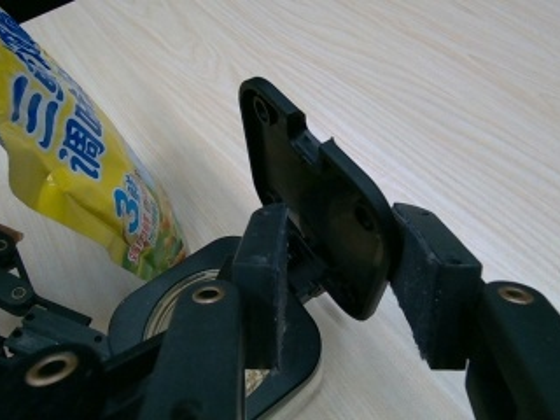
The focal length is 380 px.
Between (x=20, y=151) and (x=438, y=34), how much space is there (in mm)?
367

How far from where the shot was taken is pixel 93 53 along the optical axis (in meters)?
0.407

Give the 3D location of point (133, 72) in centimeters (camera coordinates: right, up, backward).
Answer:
(-14.2, 13.5, -38.3)

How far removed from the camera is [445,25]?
36.6 centimetres

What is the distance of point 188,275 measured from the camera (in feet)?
0.556

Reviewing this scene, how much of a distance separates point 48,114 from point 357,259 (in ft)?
0.415

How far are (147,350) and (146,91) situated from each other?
13.45 inches

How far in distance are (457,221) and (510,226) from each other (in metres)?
0.035

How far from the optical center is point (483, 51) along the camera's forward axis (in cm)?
34.1

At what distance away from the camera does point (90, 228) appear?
16.0 centimetres

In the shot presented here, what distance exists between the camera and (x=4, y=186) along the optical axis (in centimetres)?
32.6

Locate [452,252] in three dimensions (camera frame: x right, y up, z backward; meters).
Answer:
(0.035, -0.009, -0.074)

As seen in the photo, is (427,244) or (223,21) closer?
(427,244)

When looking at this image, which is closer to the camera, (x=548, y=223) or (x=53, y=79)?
(x=53, y=79)

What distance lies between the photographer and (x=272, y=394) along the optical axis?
0.141m

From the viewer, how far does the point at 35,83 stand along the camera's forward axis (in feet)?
0.474
